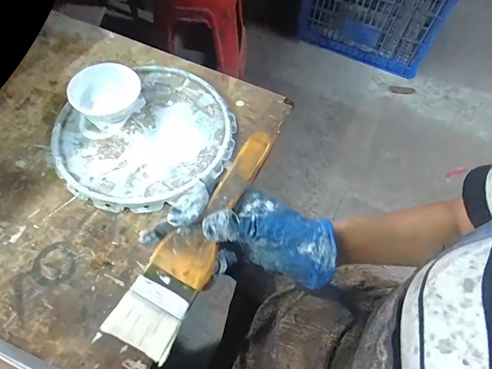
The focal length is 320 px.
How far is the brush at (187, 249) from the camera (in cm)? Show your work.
Edges: (261, 131), (131, 346)
Physical size parallel to the image plane ≈ 22.1 cm
Size in pixels = sqrt((261 - 131)^2 + (346 - 131)^2) = 251 px
Distance = focal length * physical size / size in pixels = 320 * 22.1 / 251 = 28.2 cm
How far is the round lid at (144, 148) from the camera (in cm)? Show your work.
Edges: (51, 141), (235, 142)
Physical size parallel to the image plane ≈ 31.6 cm
Size in pixels = sqrt((235 - 51)^2 + (142 - 141)^2) = 184 px
Distance = focal length * physical size / size in pixels = 320 * 31.6 / 184 = 55.0 cm
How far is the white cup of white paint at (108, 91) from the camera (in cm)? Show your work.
Edges: (66, 91), (140, 90)
Physical size parallel to the image plane ≈ 13.0 cm
Size in pixels = sqrt((140 - 66)^2 + (91 - 90)^2) = 74 px
Distance = focal length * physical size / size in pixels = 320 * 13.0 / 74 = 56.2 cm
